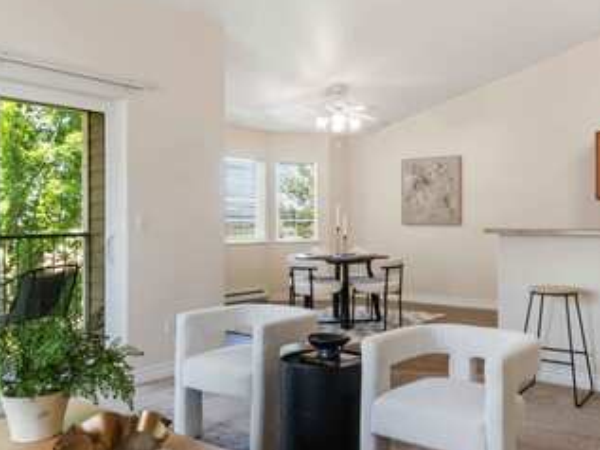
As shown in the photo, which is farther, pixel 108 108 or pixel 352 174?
pixel 352 174

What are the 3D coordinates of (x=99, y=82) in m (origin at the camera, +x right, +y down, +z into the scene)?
(-1.27, -0.93, 4.11)

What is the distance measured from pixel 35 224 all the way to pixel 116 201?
1.67ft

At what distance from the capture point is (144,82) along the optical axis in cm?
430

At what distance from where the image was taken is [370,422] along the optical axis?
2.32m

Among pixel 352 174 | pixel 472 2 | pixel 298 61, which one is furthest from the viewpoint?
pixel 352 174

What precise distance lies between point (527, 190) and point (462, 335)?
4.65m

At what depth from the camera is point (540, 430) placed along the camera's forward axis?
3.08m

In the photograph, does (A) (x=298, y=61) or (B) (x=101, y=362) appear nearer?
(B) (x=101, y=362)

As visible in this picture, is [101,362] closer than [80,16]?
Yes

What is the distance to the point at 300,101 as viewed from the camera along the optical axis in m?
6.84

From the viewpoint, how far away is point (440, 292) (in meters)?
7.60

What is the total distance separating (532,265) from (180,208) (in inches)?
104

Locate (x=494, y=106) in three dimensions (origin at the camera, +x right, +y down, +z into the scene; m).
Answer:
(2.40, -1.45, 6.93)

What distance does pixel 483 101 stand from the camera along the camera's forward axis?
7042mm

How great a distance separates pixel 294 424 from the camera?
254 centimetres

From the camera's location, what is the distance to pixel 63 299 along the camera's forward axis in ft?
13.1

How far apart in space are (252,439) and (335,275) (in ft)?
11.5

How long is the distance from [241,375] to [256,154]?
5.78 m

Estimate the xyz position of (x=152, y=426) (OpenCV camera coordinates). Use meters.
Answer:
(-0.41, 0.59, 1.81)

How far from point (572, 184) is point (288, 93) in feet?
10.9

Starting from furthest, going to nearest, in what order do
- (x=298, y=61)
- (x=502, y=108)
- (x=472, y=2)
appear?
1. (x=502, y=108)
2. (x=298, y=61)
3. (x=472, y=2)

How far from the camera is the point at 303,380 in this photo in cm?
251
